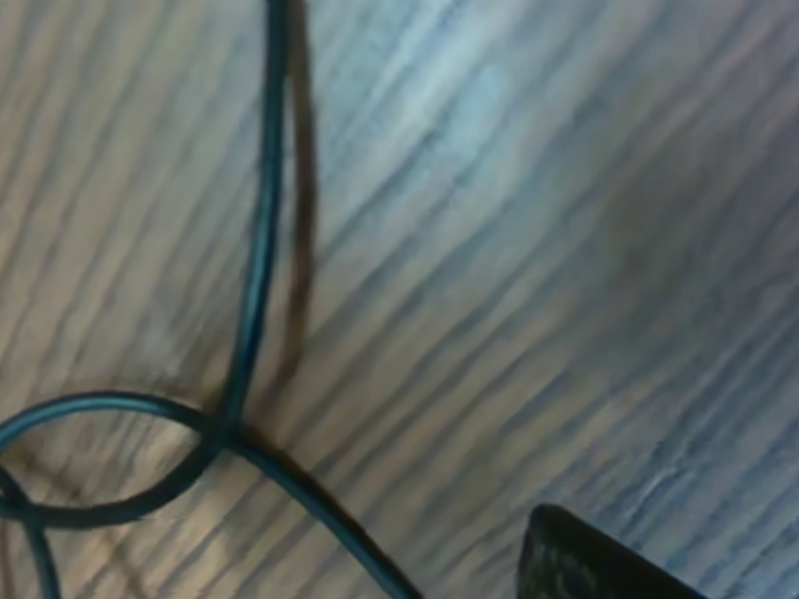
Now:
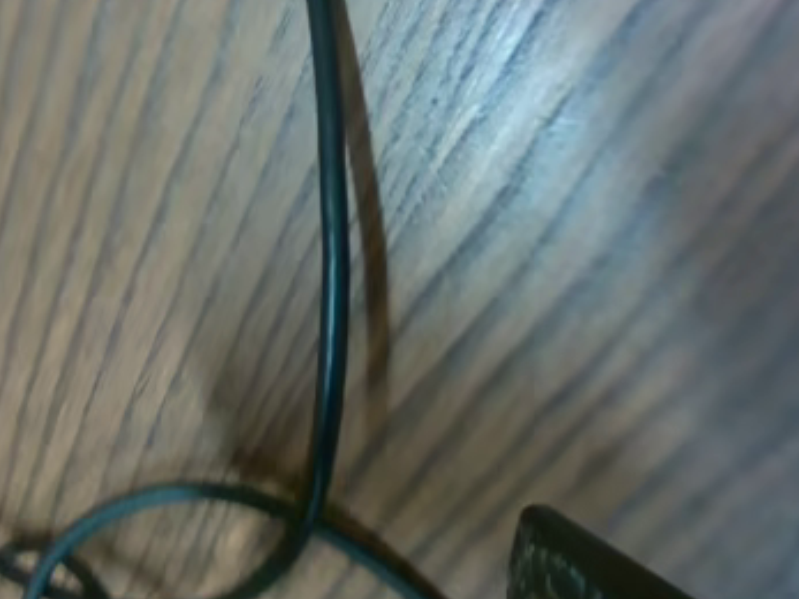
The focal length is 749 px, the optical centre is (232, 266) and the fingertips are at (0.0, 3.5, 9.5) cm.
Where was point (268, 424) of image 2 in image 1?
[194, 341]
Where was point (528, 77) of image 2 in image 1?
[461, 31]
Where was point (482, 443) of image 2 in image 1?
[389, 367]
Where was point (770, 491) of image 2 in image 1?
[633, 417]
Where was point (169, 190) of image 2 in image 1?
[117, 112]
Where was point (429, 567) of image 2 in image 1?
[330, 481]
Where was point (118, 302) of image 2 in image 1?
[57, 220]
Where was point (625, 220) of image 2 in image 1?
[532, 169]
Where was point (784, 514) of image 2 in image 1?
[642, 437]
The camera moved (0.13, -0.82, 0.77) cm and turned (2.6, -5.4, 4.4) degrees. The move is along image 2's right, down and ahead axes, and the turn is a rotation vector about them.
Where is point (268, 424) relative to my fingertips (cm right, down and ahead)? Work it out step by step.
In image 1: (194, 341)
Lens distortion: small
Corrected for the turn = (194, 341) rotated by (-2.6, 5.4, -4.4) degrees = (272, 376)
Parallax in y = 376 - 424 = -48 px
Pixels from centre = 376 - 266 = 110 px
Depth = (focal length * move down - pixels from centre * move ahead) / parallax = (749 * (-0.82) - 110 * 0.77) / (-48) = (-614.18 - 84.7) / (-48) = -698.88 / (-48) = 14.6 cm
Right of the camera = (x - centre x) * depth / focal length = (268 - 232) * 14.6 / 749 = 0.7 cm
Down from the camera = (y - centre y) * depth / focal length = (424 - 266) * 14.6 / 749 = 3.1 cm
From the fingertips = (right, down, depth) - fingertips = (0.7, 3.1, 14.6) - (0.0, 3.5, 9.5) = (0.7, -0.4, 5.1) cm
Is that point where the fingertips would close? no
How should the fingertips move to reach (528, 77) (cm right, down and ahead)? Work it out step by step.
In image 1: (461, 31)
Lens distortion: small
Corrected for the turn = (461, 31) rotated by (-2.6, 5.4, -4.4) degrees = (519, 41)
Parallax in y = 41 - 77 = -36 px
Pixels from centre = 41 - 266 = -225 px
Depth = (focal length * move down - pixels from centre * move ahead) / parallax = (749 * (-0.82) - (-225) * 0.77) / (-36) = (-614.18 - (-173.25)) / (-36) = -440.93 / (-36) = 12.2 cm
Right of the camera = (x - centre x) * depth / focal length = (528 - 232) * 12.2 / 749 = 4.8 cm
Down from the camera = (y - centre y) * depth / focal length = (77 - 266) * 12.2 / 749 = -3.1 cm
From the fingertips = (right, down, depth) - fingertips = (4.8, -3.1, 12.2) - (0.0, 3.5, 9.5) = (4.8, -6.6, 2.7) cm
Is that point where the fingertips would close? no
